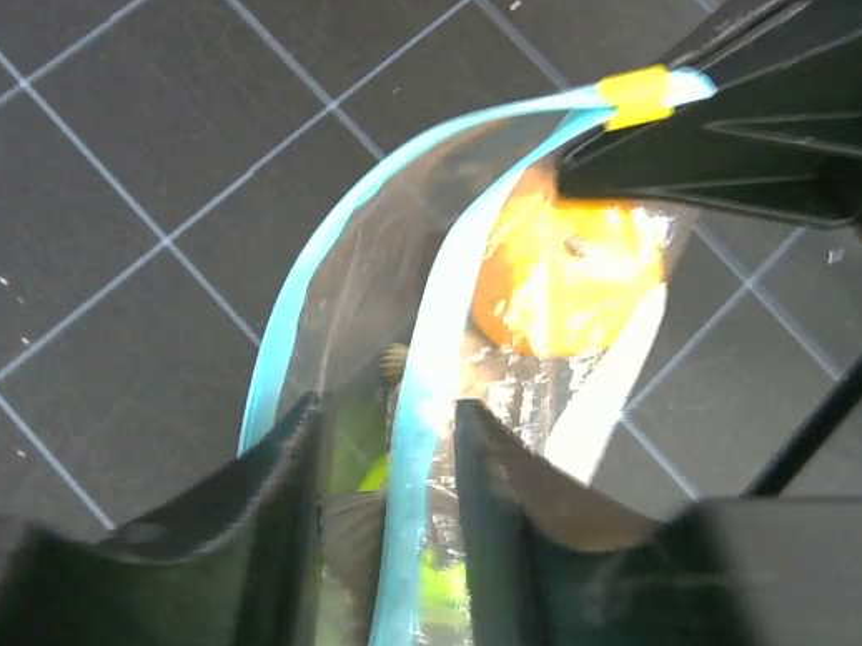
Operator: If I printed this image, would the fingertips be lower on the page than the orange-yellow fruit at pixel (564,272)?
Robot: Yes
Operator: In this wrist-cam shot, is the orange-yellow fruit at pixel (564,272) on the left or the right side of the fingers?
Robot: Right
